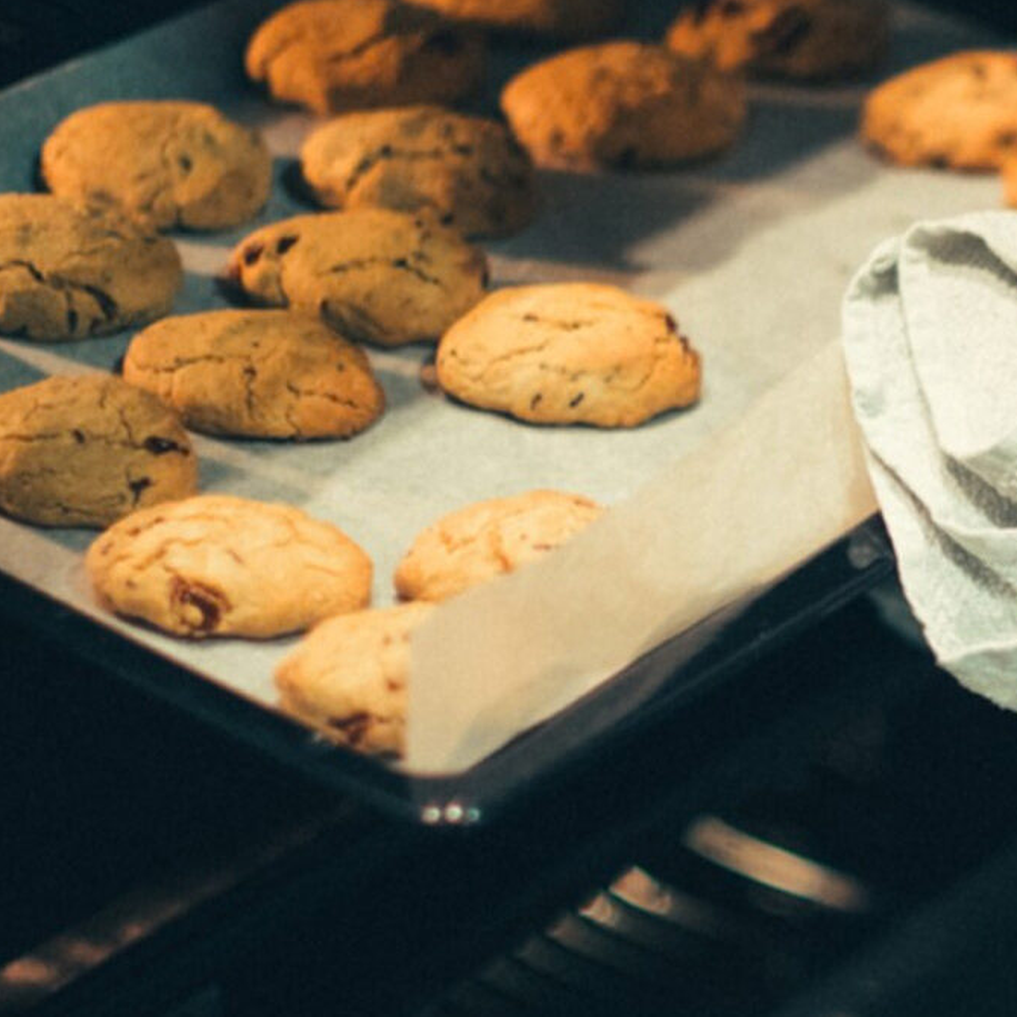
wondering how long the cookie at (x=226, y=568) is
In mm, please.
84 millimetres.
